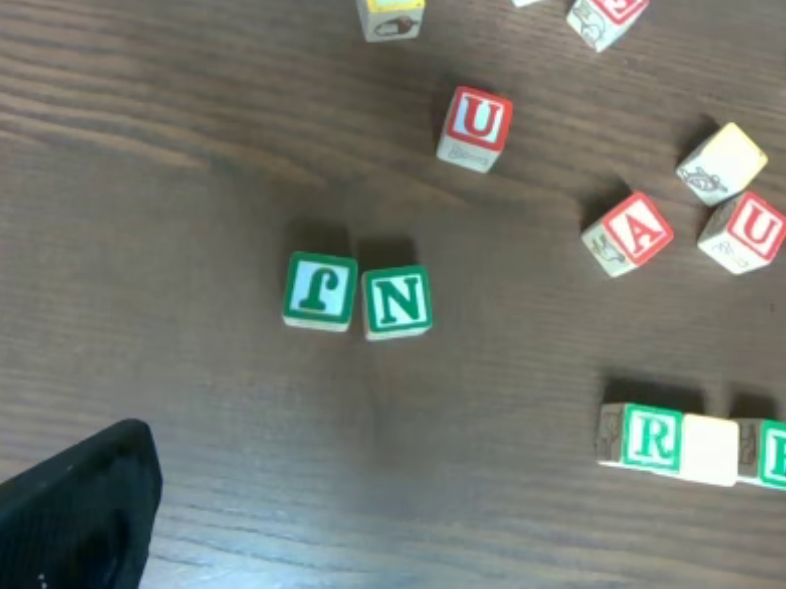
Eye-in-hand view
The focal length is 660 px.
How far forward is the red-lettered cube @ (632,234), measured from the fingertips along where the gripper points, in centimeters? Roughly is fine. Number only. 23
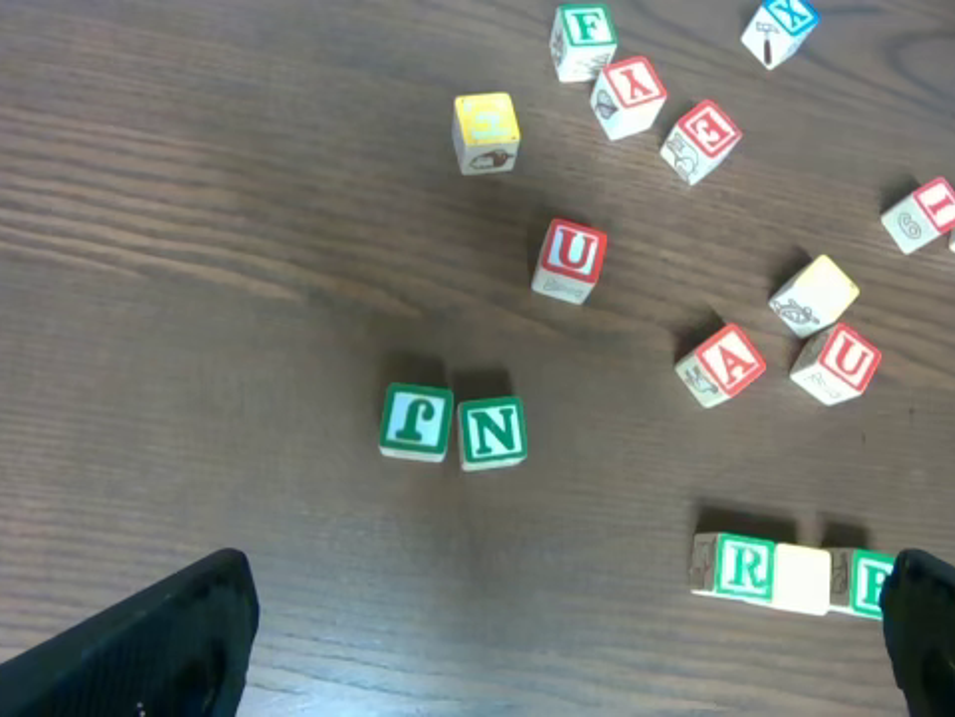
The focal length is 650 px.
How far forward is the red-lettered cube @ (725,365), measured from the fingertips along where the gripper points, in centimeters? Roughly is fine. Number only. 23
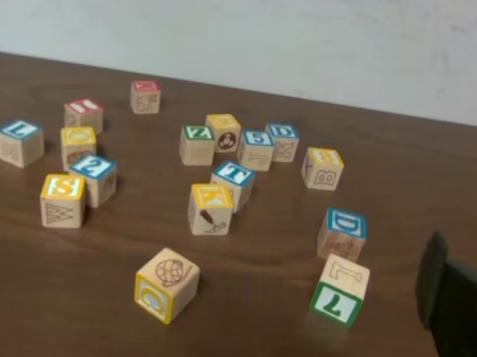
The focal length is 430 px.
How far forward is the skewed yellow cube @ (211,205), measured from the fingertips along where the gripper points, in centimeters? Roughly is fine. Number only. 22
